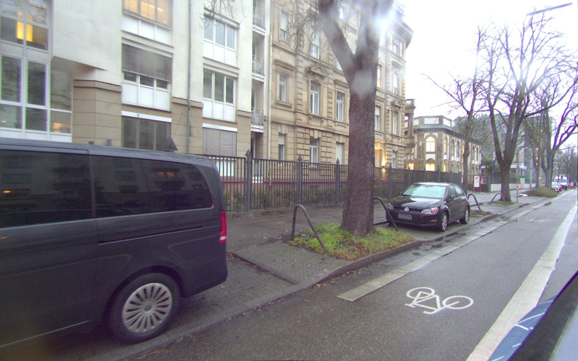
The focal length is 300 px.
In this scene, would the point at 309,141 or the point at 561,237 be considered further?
the point at 309,141

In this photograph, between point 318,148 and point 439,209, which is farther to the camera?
point 318,148

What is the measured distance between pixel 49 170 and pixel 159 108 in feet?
40.1

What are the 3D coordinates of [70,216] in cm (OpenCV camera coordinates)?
(-177, 31, 247)

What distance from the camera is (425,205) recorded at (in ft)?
29.3

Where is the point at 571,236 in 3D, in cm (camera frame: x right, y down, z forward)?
(758, 153, 792)

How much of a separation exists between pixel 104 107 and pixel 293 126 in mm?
11094

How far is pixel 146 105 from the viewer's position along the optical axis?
1349 cm

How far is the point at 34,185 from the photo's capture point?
2.33 m

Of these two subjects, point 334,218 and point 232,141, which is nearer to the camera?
point 334,218

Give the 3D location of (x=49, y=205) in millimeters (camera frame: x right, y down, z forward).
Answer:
(-1875, 220, 2374)

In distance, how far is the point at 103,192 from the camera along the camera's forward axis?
2.64 meters

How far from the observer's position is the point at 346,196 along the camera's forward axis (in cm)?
715

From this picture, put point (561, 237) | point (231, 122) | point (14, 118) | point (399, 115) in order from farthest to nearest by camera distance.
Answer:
point (399, 115), point (231, 122), point (14, 118), point (561, 237)

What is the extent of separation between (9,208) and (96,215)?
0.56 metres

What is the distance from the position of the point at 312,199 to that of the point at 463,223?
18.7ft

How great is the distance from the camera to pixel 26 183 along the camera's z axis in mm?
2267

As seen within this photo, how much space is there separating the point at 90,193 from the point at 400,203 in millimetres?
8579

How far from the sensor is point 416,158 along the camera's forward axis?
41.4 meters

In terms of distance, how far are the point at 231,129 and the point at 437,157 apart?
33.0 meters

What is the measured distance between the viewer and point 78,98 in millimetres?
11885

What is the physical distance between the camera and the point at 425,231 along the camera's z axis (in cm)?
874

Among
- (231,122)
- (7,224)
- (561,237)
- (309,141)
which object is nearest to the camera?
(7,224)
